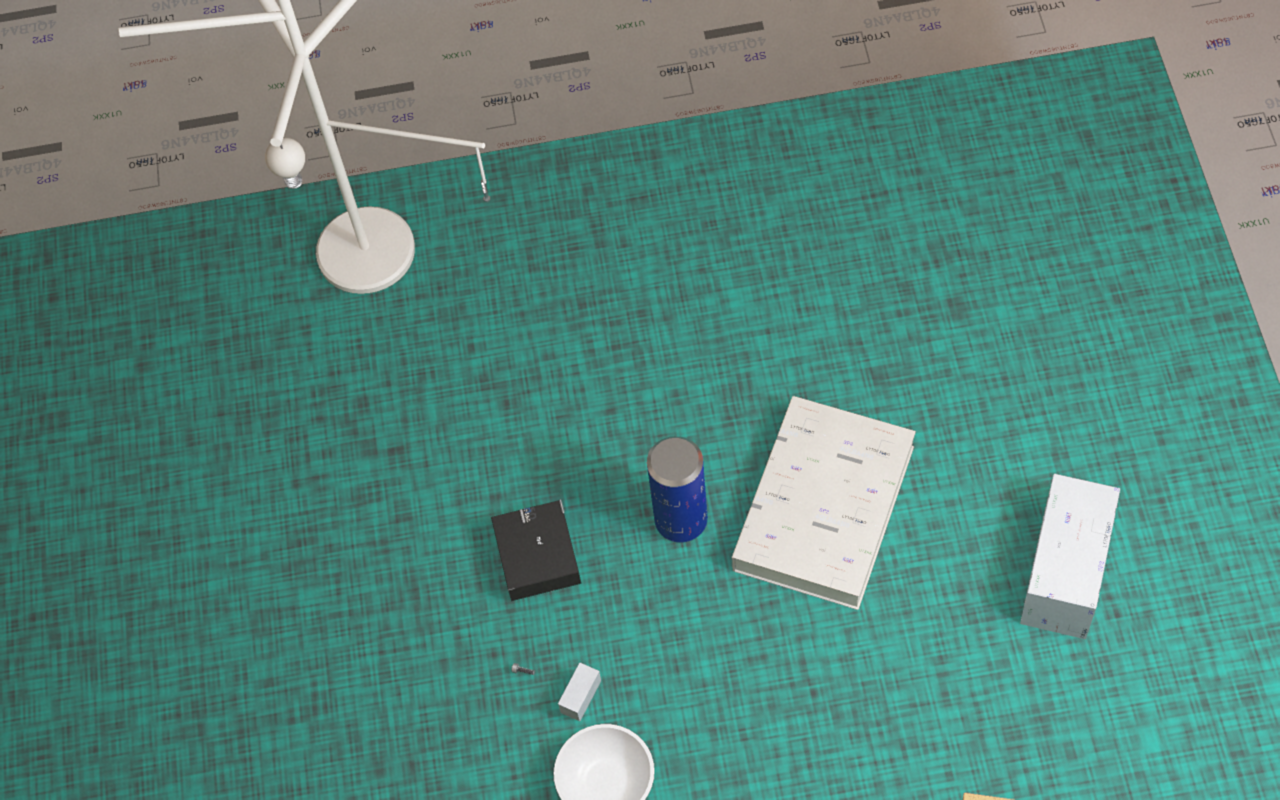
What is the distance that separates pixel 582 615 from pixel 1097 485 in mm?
509

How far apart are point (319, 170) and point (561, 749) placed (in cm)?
139.3

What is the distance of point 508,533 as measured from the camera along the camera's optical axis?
2054 mm

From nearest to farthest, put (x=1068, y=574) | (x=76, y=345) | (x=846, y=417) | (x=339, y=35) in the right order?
(x=1068, y=574)
(x=846, y=417)
(x=76, y=345)
(x=339, y=35)

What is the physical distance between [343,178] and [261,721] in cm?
54.9

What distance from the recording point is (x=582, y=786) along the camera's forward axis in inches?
76.86

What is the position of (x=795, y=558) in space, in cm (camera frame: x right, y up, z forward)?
(15.0, -15.3, 201.7)

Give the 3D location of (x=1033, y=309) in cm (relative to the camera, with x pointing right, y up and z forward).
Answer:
(40.8, 9.4, 217.1)

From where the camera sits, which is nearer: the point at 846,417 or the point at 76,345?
the point at 846,417

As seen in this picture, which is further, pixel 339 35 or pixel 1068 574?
pixel 339 35

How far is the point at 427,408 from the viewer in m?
2.160

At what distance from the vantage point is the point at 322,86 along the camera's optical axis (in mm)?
3175

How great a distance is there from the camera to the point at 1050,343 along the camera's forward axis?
2.150 meters

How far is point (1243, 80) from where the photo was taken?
10.084 feet

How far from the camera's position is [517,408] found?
2153 mm

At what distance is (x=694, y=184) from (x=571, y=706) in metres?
0.616

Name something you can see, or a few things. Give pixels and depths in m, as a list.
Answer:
- can (677, 489): 1.960 m
- block (579, 692): 1.975 m

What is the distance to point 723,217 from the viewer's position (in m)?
2.249
